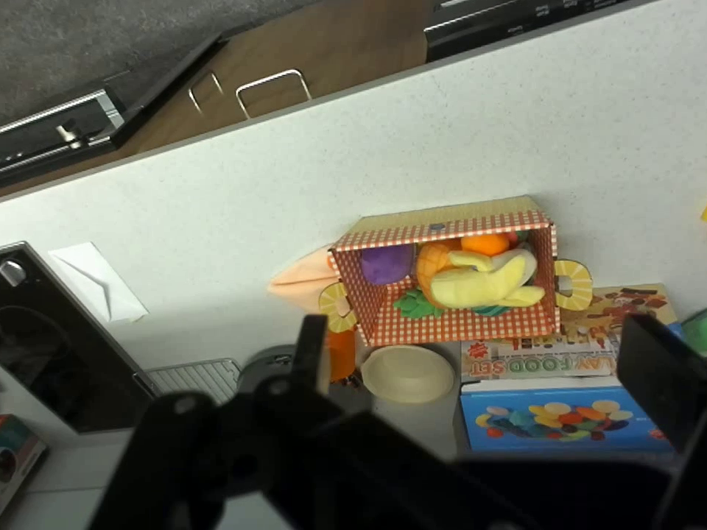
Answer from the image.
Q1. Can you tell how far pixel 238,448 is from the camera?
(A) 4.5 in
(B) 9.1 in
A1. A

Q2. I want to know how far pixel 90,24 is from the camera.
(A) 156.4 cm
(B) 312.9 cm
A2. A

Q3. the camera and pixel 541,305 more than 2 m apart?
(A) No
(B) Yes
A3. A

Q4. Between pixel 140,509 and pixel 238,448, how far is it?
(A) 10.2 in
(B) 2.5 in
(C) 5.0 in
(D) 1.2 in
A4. D

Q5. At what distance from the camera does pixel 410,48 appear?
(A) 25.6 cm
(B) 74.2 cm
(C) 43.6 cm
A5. B

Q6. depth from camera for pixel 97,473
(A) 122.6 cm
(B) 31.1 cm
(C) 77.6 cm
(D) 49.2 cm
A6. A

